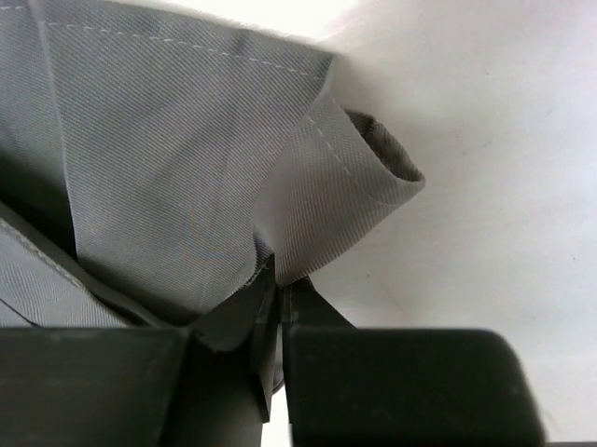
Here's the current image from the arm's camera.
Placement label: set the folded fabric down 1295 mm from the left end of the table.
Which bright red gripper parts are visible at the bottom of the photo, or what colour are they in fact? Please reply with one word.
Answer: Black
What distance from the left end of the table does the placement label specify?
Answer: 1295 mm
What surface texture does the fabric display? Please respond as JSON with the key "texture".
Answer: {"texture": "fine diagonal ribbed weave"}
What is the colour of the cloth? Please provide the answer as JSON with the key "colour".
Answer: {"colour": "grey"}
Estimate the true distance between the point at 359,256 and the point at 143,189. (Unit: cm) Tell me briefly.
Answer: ~8.7 cm
Checking: how far is the point at 143,189 from my camera right now, in cm? Tell me briefly.
Answer: About 13.5 cm.
If I drew a straight line from the spot seen at 387,154 to the point at 300,92, how long would it be, in cm? Answer in a sentence.
Answer: My estimate is 3.3 cm.
